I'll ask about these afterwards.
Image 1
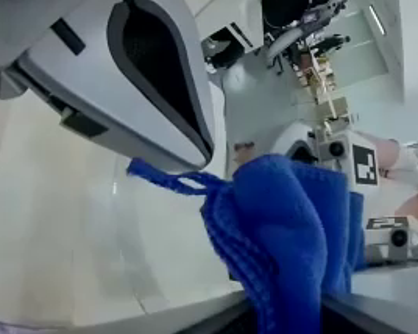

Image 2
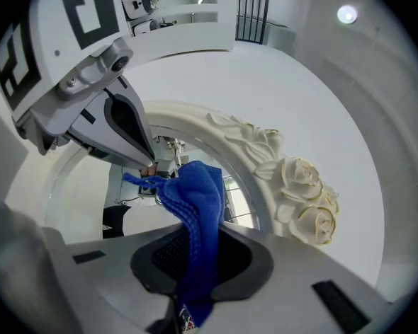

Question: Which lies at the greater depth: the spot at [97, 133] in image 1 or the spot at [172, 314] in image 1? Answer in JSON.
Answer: {"value": "spot at [97, 133] in image 1"}

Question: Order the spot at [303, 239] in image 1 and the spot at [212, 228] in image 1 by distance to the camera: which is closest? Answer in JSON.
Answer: {"value": "spot at [303, 239] in image 1"}

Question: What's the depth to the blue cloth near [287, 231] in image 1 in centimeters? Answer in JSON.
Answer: {"value_cm": 8.7}

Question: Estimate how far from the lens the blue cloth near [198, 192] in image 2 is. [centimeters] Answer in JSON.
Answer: {"value_cm": 9.5}

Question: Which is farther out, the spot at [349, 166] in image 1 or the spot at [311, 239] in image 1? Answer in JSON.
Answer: {"value": "spot at [349, 166] in image 1"}

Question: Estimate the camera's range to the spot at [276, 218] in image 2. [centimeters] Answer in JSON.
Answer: {"value_cm": 9.2}

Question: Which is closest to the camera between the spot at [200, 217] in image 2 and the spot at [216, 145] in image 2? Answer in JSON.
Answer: {"value": "spot at [200, 217] in image 2"}

